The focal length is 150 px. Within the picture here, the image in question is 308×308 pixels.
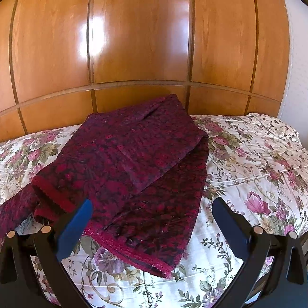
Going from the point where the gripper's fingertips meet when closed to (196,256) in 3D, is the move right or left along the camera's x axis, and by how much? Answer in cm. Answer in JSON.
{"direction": "right", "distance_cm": 6.5}

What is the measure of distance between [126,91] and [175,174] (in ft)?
1.344

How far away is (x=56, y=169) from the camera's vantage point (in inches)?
5.45

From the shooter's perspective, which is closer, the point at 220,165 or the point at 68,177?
the point at 68,177

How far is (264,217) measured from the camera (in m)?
0.213

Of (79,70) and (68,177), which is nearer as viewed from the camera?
(68,177)

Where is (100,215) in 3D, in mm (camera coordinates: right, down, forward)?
(-63, 71, 152)

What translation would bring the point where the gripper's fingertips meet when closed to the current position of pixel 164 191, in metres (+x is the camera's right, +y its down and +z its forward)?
(0.019, 0.025, 0.122)

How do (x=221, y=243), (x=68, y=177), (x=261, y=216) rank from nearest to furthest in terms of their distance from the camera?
(x=68, y=177) < (x=221, y=243) < (x=261, y=216)

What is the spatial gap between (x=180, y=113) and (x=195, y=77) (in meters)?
0.251

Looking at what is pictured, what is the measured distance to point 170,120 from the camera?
1.363 feet

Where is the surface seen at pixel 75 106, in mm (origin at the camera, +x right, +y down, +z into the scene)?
(-322, -202, 523)

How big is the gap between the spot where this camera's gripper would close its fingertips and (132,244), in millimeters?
80

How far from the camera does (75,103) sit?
0.517m

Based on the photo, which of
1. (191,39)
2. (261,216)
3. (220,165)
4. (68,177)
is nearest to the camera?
(68,177)

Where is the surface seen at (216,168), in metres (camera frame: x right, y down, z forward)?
(0.153, 0.035, 0.338)

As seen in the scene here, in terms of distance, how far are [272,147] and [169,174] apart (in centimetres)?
47.2

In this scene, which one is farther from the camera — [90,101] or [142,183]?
[90,101]

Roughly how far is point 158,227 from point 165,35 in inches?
23.73

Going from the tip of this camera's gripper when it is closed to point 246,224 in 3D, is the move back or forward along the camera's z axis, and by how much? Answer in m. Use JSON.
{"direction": "back", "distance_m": 0.060}

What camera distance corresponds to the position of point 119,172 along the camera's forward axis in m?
0.212

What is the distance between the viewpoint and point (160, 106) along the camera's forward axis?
43.0 cm

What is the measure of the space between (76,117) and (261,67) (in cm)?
97.4

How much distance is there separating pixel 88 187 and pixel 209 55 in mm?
652

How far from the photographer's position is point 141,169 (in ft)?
0.848

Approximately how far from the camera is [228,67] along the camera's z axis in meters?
0.532

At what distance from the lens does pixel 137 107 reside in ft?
1.367
